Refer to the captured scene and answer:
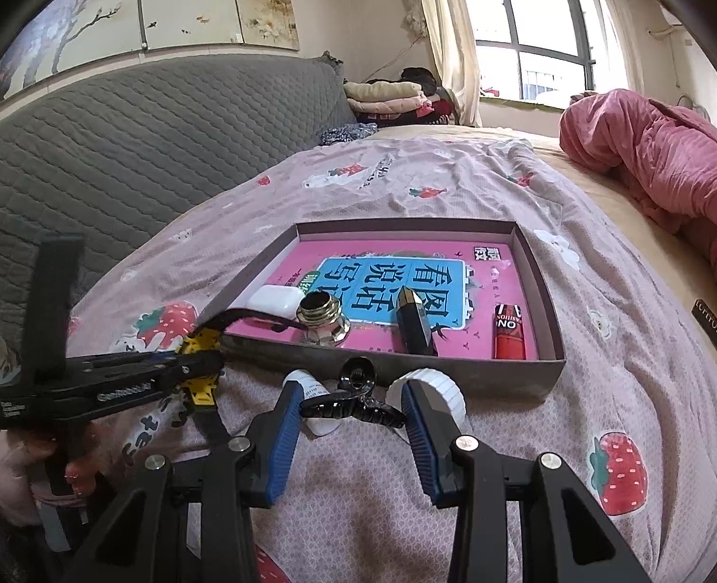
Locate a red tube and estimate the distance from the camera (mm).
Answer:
(509,332), 198 mm

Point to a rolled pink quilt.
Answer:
(665, 157)

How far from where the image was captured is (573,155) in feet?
2.400

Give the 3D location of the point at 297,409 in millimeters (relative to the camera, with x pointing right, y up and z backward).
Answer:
(-24, -46, -106)

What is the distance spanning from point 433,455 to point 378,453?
0.108 meters

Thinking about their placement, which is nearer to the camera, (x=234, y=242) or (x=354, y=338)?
(x=354, y=338)

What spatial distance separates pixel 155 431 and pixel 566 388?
12.94 inches

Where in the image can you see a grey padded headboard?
(120, 138)

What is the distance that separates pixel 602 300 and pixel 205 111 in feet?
3.605

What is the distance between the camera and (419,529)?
0.115 meters

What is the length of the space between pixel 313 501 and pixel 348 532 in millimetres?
30

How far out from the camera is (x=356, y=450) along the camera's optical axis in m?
0.167

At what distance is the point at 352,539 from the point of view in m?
0.116

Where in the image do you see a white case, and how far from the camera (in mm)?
[271,302], 267 mm

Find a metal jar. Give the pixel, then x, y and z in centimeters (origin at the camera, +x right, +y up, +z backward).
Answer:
(319, 320), at (-3.0, -2.3, -22.4)

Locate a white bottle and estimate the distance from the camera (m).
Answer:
[322, 425], 0.181 m

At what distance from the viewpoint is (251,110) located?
921 millimetres

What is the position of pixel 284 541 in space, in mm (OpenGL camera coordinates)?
(-43, -145, -119)

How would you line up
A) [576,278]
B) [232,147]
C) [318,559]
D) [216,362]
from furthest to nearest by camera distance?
1. [232,147]
2. [576,278]
3. [216,362]
4. [318,559]

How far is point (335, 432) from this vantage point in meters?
0.180

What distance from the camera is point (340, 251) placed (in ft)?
1.229

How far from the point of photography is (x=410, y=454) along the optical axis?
159 mm

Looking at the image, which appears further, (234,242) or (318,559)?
(234,242)
